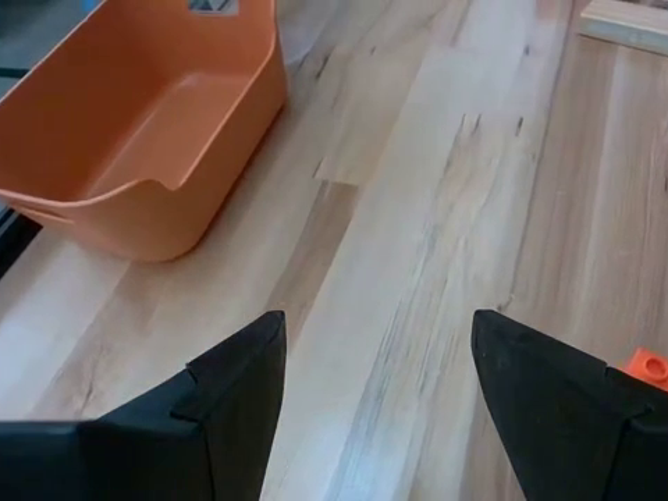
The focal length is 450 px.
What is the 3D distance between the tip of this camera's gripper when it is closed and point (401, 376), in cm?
12.0

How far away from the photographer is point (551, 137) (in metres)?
0.280

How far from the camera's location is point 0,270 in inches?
12.22

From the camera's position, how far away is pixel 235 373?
7.2cm

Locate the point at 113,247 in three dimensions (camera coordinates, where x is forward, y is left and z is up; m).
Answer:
(0.260, 0.127, 0.002)

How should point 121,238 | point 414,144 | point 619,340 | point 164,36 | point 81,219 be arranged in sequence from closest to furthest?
point 619,340
point 81,219
point 121,238
point 414,144
point 164,36

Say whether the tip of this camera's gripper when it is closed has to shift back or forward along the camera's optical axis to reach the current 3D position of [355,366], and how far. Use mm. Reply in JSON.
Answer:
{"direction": "forward", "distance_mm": 118}

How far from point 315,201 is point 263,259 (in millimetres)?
51

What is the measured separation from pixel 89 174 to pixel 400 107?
236mm

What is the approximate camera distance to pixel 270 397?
9.0cm

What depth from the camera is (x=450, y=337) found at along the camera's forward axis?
0.738ft

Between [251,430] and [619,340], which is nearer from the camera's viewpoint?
[251,430]

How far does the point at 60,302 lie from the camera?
290 mm

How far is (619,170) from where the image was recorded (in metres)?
0.257

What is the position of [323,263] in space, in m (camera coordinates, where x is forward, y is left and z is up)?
(0.265, 0.006, -0.008)

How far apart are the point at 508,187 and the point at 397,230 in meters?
0.071

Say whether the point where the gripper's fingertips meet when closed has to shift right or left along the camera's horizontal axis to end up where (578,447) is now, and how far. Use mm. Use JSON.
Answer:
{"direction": "right", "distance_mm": 26}

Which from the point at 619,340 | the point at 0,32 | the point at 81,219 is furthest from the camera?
the point at 0,32

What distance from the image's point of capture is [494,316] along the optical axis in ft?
0.327

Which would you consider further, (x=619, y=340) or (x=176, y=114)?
(x=176, y=114)

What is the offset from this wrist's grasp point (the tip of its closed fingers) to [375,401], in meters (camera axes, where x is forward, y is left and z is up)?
(0.107, -0.009, -0.053)

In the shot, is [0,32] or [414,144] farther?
[0,32]

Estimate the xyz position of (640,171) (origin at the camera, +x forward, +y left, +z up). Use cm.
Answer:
(25.3, -17.5, 4.5)

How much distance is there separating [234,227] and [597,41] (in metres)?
0.288

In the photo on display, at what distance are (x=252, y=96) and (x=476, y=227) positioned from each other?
6.57 inches

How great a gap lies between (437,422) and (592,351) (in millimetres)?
79

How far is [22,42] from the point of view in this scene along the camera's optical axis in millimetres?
2393
